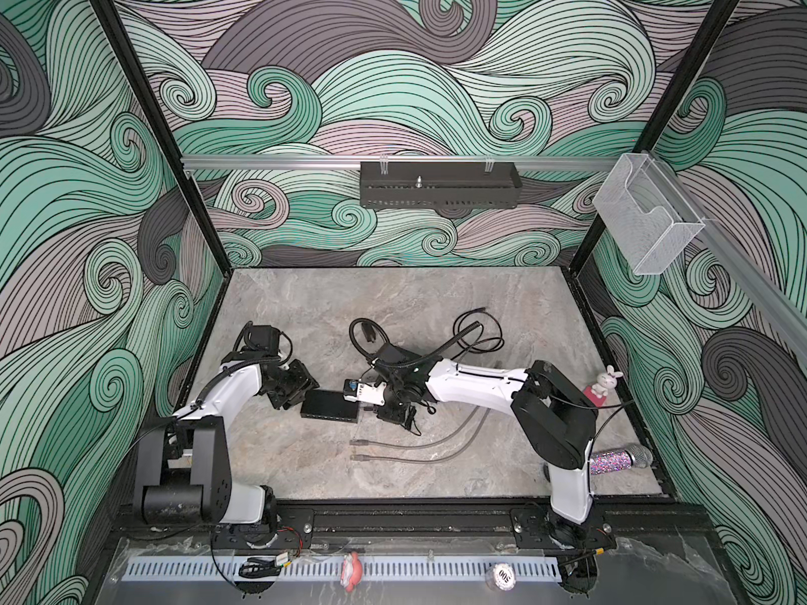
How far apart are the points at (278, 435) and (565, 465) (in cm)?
63.3
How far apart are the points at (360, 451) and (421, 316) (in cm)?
43.7
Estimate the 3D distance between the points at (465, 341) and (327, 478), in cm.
51.0
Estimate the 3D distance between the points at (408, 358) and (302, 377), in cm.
24.2
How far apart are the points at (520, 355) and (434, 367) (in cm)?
47.8
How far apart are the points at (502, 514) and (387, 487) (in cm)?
25.0
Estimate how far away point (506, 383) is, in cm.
54.0
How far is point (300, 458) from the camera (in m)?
0.85
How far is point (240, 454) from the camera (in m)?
0.85
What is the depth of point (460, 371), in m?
0.61
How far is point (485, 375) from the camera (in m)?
0.58
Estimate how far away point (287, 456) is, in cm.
84.9
